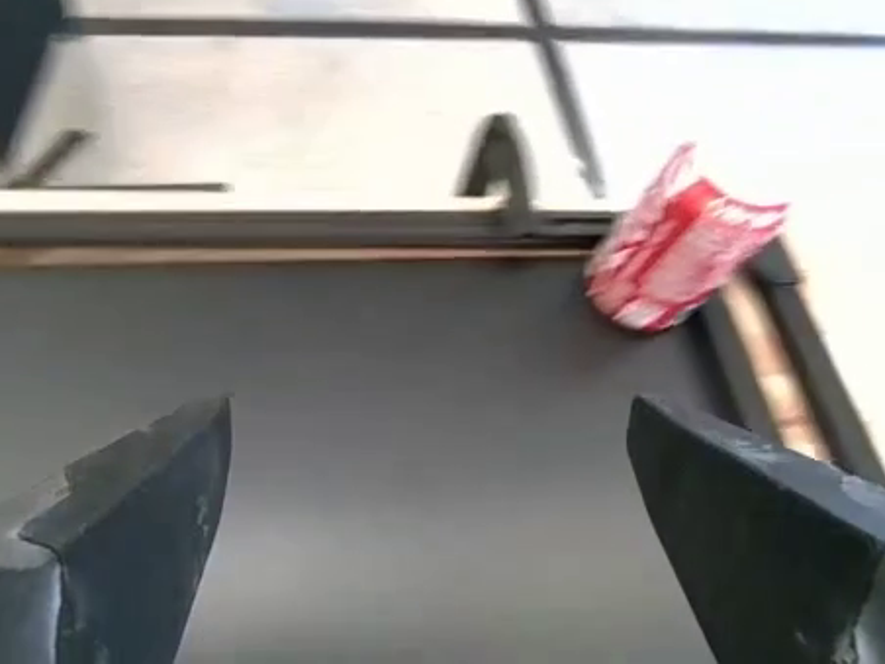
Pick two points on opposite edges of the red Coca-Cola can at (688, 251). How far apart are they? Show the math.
Real size ≈ 6.7 cm
Endpoints: (634, 206), (724, 282)
Size in the image = √((724 - 634)² + (282 - 206)²) = 118 px
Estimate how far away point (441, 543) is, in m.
0.33
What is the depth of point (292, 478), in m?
0.34
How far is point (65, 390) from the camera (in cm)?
34.7
